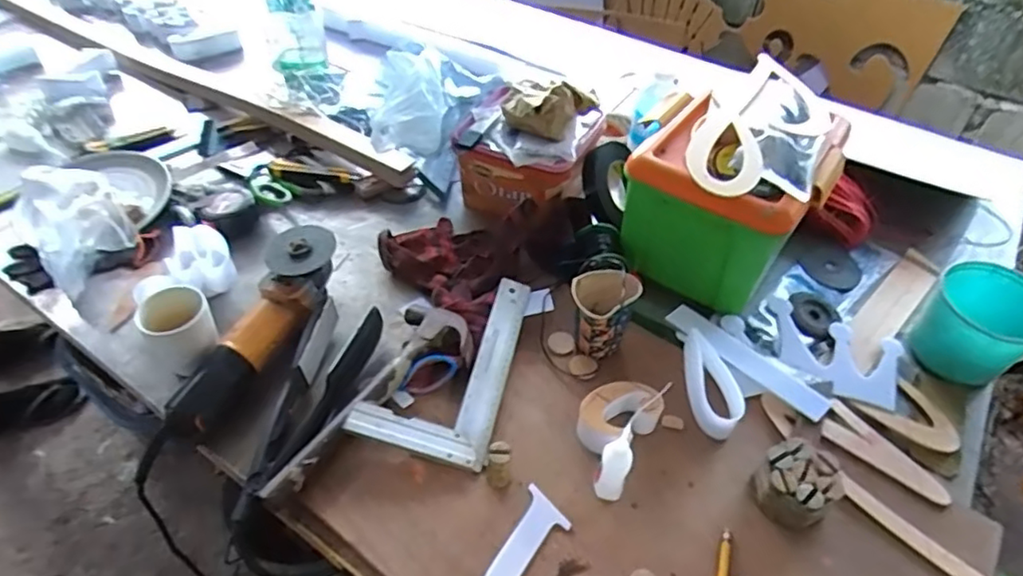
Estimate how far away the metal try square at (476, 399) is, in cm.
72.6
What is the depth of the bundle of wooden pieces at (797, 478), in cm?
62.7
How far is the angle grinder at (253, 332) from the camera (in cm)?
73.6
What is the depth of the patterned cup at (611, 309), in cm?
74.4
